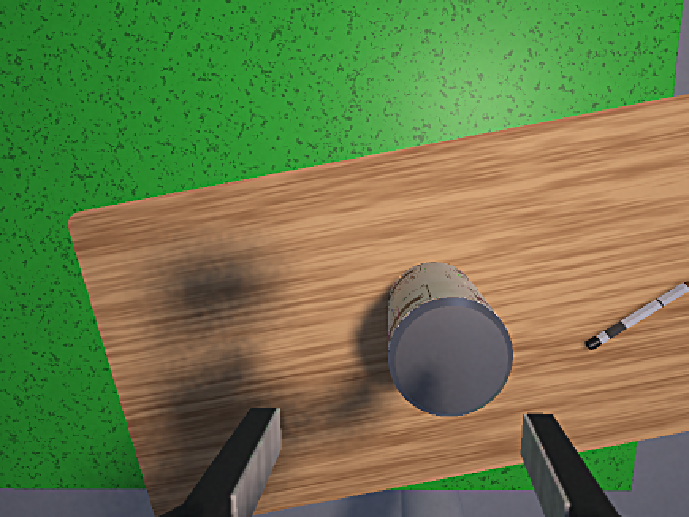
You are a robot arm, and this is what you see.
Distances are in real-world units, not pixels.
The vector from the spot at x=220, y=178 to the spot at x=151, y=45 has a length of 10.9 centimetres.
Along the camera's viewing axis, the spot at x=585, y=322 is 35.4 centimetres out.
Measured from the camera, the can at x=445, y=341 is 25.5 centimetres away.
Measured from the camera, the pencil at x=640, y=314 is 34.0 centimetres away.
